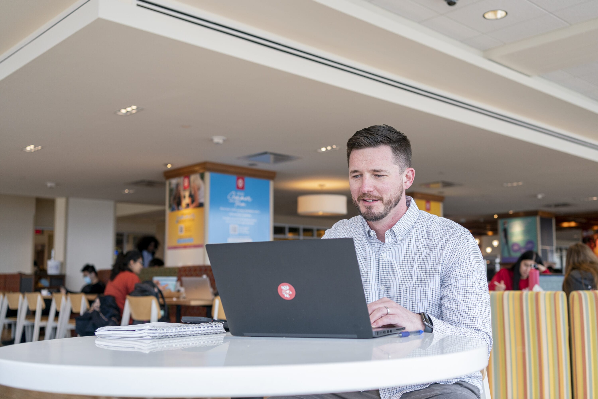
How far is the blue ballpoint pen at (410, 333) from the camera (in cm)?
128.0
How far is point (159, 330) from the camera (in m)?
1.288
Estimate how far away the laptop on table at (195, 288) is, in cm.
631.2
